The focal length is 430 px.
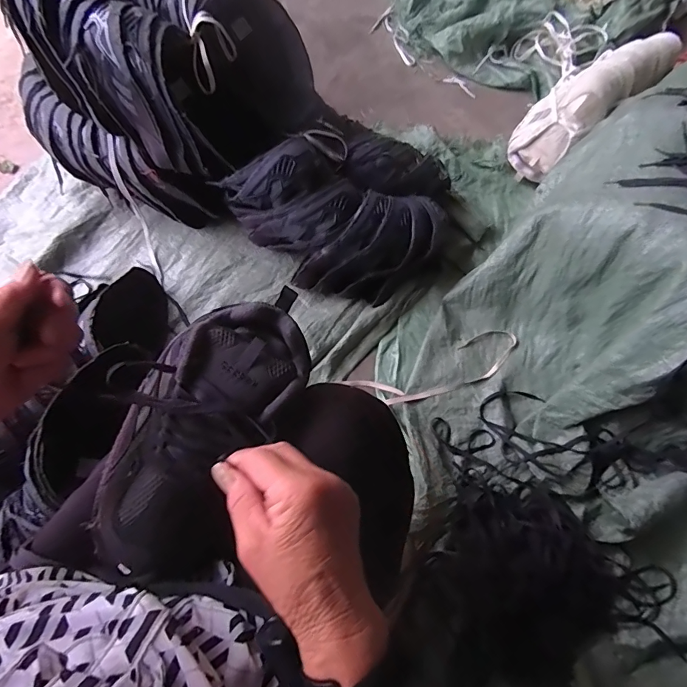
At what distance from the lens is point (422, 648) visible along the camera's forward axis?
662 millimetres

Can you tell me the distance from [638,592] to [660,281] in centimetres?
49.2

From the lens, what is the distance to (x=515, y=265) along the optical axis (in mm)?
780

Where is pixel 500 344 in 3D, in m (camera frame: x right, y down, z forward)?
(0.305, 0.001, 0.844)

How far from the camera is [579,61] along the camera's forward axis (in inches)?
42.08

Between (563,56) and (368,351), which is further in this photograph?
(563,56)

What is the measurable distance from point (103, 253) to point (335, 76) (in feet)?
2.469

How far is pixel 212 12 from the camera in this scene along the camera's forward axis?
0.695 m

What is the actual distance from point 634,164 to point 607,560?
0.633 meters

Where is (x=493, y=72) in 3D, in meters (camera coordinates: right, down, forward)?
(0.388, -0.704, 1.100)

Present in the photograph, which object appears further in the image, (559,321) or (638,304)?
(559,321)

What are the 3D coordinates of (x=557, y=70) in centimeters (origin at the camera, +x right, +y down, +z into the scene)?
(53.7, -68.6, 106.5)

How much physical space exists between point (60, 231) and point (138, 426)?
0.732 m

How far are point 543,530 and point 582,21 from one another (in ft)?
4.268

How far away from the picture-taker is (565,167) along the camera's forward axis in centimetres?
76.9

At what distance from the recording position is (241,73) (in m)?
0.766

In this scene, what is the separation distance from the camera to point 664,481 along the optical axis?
69.4 centimetres

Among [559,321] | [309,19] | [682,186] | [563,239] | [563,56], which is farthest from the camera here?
[309,19]

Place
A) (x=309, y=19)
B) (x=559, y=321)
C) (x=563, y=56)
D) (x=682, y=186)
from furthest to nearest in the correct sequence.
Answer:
(x=309, y=19) → (x=563, y=56) → (x=559, y=321) → (x=682, y=186)

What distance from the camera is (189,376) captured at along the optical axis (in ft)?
1.127

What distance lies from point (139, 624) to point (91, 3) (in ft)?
2.583

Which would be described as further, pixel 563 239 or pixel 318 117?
pixel 318 117

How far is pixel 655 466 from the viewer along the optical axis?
0.748 m
